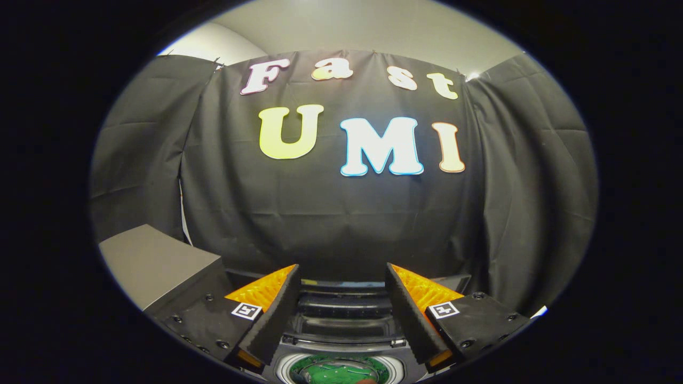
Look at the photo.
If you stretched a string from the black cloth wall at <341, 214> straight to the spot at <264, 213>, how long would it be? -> From the black cloth wall at <341, 214> to the spot at <264, 213> it is 0.365m.
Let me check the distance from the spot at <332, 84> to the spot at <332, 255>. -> A straight line from the spot at <332, 84> to the spot at <332, 255> would be 0.994m long.
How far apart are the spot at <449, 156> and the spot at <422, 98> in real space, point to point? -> The straight-line distance between the spot at <449, 156> and the spot at <422, 98> is 0.379m.
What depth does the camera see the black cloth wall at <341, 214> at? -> The estimated depth of the black cloth wall at <341, 214> from the camera is 0.754m.
